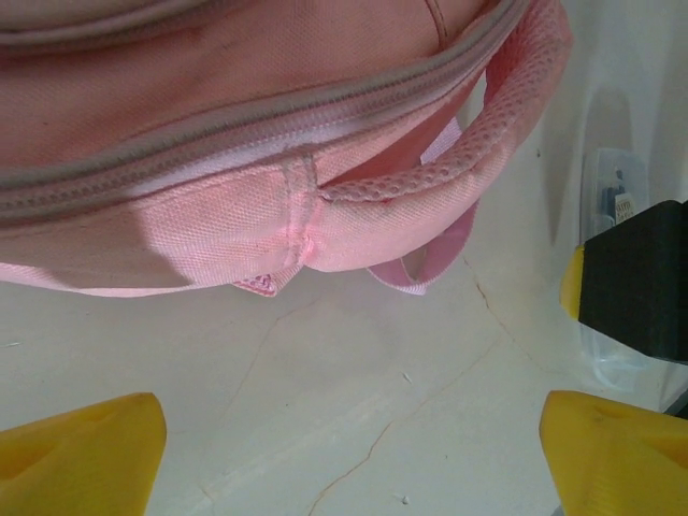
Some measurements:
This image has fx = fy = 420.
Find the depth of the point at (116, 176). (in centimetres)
7.7 cm
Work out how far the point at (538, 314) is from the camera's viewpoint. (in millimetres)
226 mm
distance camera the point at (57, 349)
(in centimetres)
12.9 cm
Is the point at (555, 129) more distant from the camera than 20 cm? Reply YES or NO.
YES
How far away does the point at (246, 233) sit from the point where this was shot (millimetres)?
100 mm
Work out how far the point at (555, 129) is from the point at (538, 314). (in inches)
4.5 in
